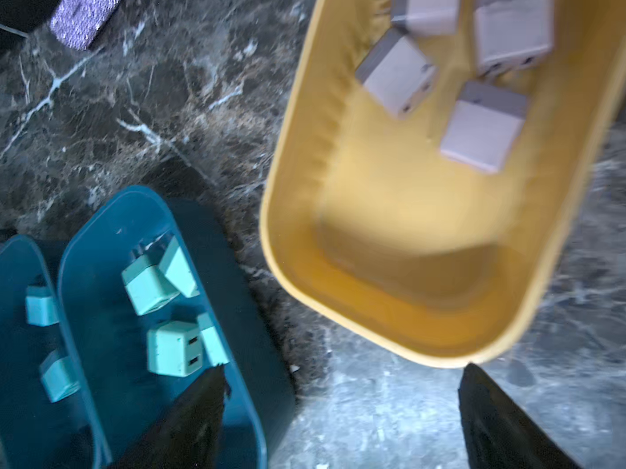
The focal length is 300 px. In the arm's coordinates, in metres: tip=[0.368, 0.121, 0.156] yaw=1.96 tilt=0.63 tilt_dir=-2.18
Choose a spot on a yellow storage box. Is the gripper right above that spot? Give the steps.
Yellow storage box: at (375, 236)
Spot straight below the gripper: (406, 289)
Offset right in the picture ~ -0.024 m
Offset up in the picture ~ 0.037 m
Picture right, in the arm's axes = (cos(yaw), sin(yaw)) = (cos(1.96), sin(1.96)) = (-0.379, 0.925)
Picture up, in the arm's axes = (-sin(yaw), cos(yaw)) = (-0.925, -0.379)
Move = offset right * picture right + offset up * picture up = -0.024 * (-0.379, 0.925) + 0.037 * (-0.925, -0.379) = (-0.025, -0.036) m
Target = tip + move = (0.368, 0.121) + (-0.025, -0.036) = (0.343, 0.085) m
Length of the move = sqrt((-0.025)**2 + (-0.036)**2) = 0.044 m
Lined up (within 0.02 m)? 0.044 >= 0.02, so no
